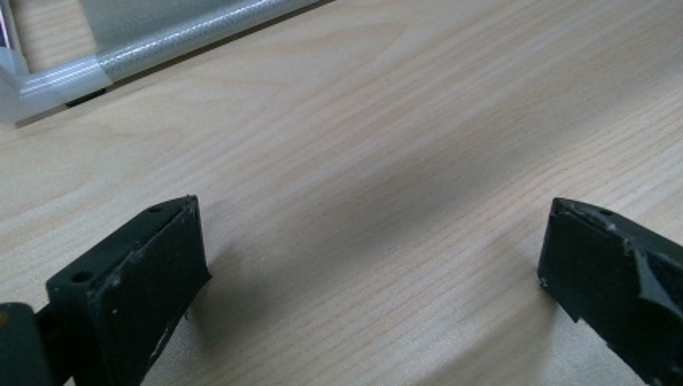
[INFO] the spot at pixel [414, 94] z-depth: 12.9cm.
[INFO] the spot at pixel [427, 330] distance from viewpoint: 9.5cm.
[INFO] sensor-to-spot at pixel [157, 129] distance: 12.1cm.
[INFO] the spot at pixel [132, 250] camera depth: 6.5cm.
